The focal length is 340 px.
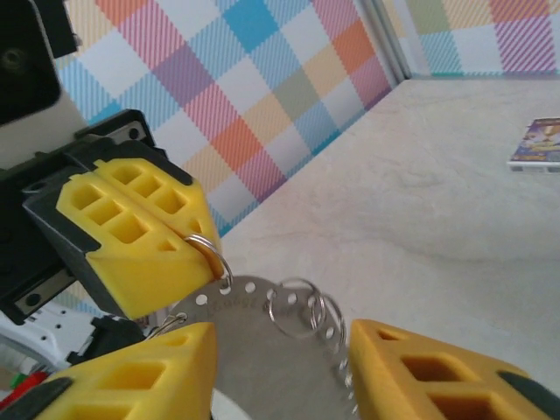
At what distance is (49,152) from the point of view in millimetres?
144

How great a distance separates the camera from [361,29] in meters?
0.775

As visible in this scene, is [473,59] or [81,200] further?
[473,59]

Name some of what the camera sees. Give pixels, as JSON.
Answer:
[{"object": "keyring", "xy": [272, 315]}]

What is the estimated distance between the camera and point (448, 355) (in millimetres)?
69

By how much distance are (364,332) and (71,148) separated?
136mm

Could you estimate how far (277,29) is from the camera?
70.6cm

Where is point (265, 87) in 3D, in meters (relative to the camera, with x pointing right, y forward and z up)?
(-0.022, 0.737, 0.265)

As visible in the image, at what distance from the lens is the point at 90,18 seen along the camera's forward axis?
0.583 meters

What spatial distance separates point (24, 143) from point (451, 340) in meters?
0.369

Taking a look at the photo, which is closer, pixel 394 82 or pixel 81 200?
pixel 81 200

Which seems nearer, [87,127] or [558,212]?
[87,127]

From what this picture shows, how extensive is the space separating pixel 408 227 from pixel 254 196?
0.419 m

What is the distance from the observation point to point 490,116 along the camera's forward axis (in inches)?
20.92

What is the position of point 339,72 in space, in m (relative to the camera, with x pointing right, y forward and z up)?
(0.145, 0.788, 0.320)

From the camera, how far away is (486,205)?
1.376ft

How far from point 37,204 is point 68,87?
600mm

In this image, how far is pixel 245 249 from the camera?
66.0 cm
